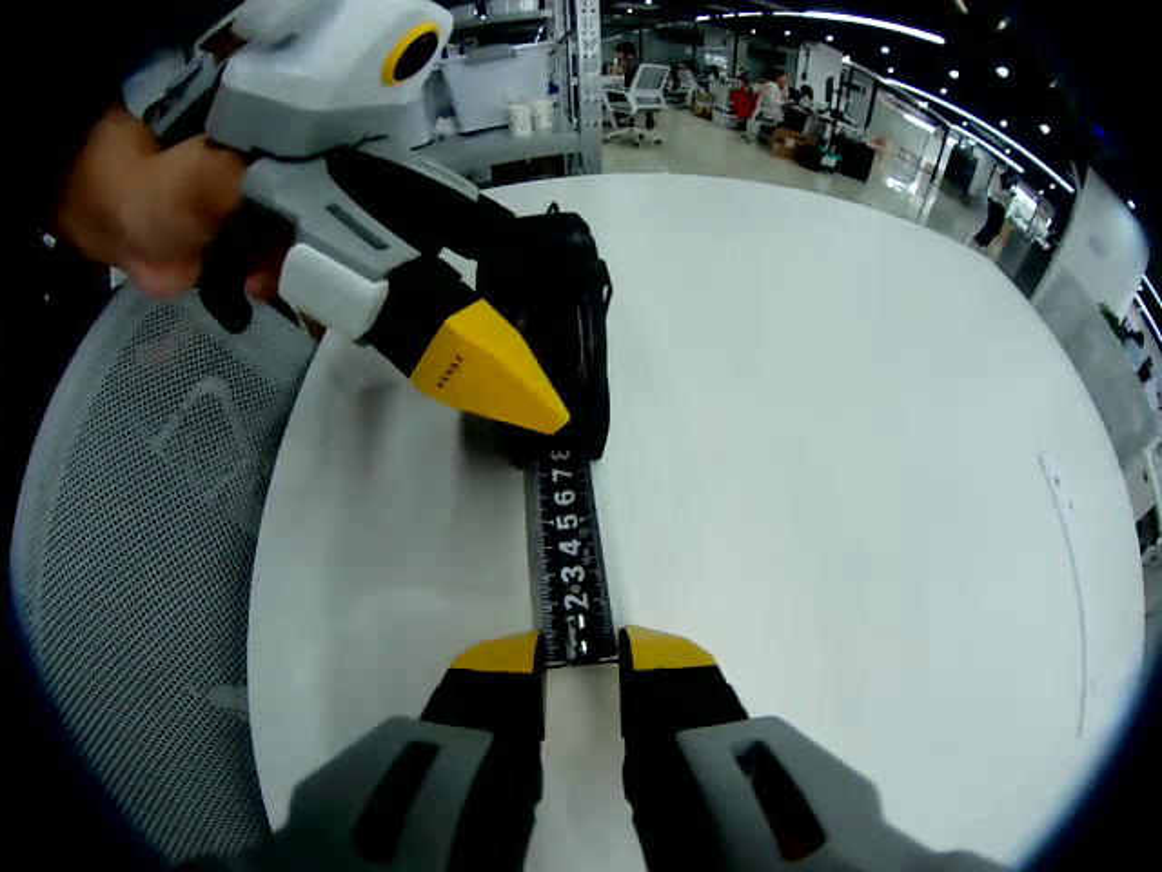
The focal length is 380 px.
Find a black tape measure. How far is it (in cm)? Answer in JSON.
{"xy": [571, 591], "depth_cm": 12.2}
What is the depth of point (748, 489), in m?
0.158
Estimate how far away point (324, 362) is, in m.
0.214
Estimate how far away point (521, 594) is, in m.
0.137
